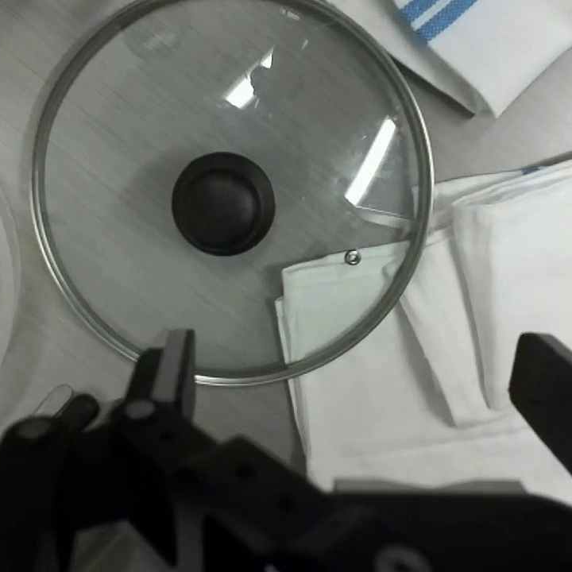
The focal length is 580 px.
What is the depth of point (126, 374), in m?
0.406
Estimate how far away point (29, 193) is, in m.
0.369
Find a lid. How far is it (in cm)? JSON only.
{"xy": [232, 160], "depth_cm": 31.7}
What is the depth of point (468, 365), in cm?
36.8
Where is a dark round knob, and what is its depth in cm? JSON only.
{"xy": [222, 199], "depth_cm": 31.2}
